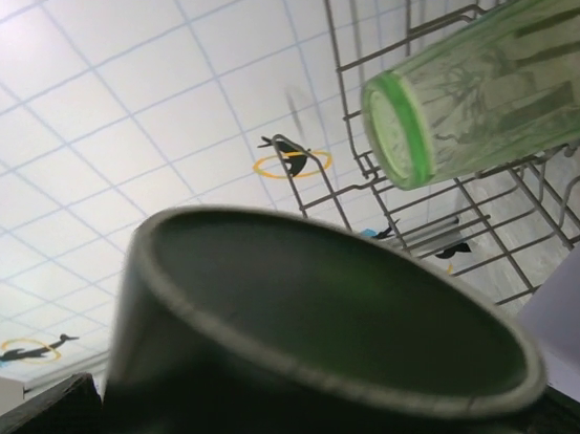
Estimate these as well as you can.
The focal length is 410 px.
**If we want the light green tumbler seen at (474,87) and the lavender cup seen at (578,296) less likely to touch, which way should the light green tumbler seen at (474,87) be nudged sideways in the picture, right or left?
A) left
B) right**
A

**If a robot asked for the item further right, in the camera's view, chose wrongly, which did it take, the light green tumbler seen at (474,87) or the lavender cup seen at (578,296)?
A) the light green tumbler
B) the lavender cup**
A

